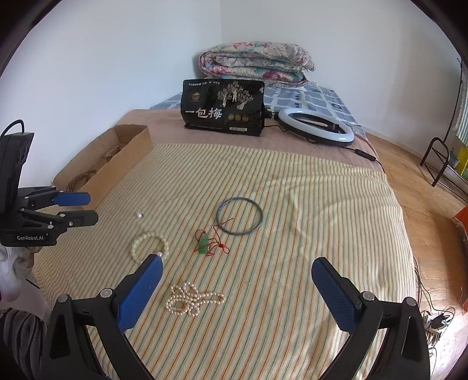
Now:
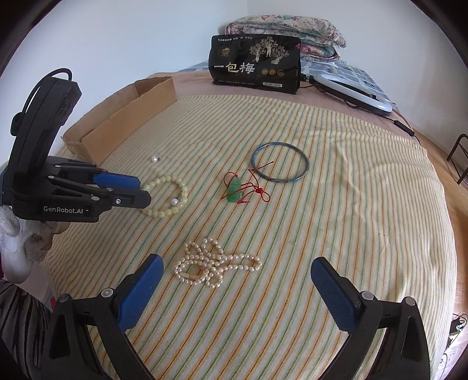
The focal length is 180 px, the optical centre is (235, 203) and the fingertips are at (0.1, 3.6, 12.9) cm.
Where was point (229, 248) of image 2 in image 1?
[202, 289]
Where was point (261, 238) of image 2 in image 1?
[224, 281]
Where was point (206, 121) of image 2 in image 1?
[179, 175]
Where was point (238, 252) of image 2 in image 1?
[208, 291]
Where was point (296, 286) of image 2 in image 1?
[251, 313]
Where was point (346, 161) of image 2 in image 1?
[296, 208]
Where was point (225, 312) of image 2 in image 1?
[202, 332]
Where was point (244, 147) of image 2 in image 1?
[210, 203]
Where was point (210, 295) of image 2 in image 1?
[192, 321]
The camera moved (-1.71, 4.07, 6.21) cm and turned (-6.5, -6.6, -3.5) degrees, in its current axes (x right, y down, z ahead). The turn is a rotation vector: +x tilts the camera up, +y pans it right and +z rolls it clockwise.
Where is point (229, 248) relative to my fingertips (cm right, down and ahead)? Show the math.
In image 1: (202, 289)
Lens distortion: too large to triangulate
Depth ~ 15.4 cm
Right of the camera = (x - centre x) * depth / focal length = (229 - 235) * 15.4 / 180 = -0.5 cm
Down from the camera = (y - centre y) * depth / focal length = (248 - 203) * 15.4 / 180 = 3.9 cm
Offset = (right, down, depth) - fingertips = (-0.5, 3.9, 15.4) - (0.1, 3.6, 12.9) = (-0.6, 0.3, 2.5) cm
Between the fingers? no
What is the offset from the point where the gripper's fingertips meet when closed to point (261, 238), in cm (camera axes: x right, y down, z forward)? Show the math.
In image 1: (224, 281)
Lens distortion: too large to triangulate
Depth ~ 15.7 cm
Right of the camera = (x - centre x) * depth / focal length = (261 - 235) * 15.7 / 180 = 2.3 cm
Down from the camera = (y - centre y) * depth / focal length = (238 - 203) * 15.7 / 180 = 3.1 cm
Offset = (right, down, depth) - fingertips = (2.3, 3.1, 15.7) - (0.1, 3.6, 12.9) = (2.2, -0.5, 2.8) cm
Between the fingers? no
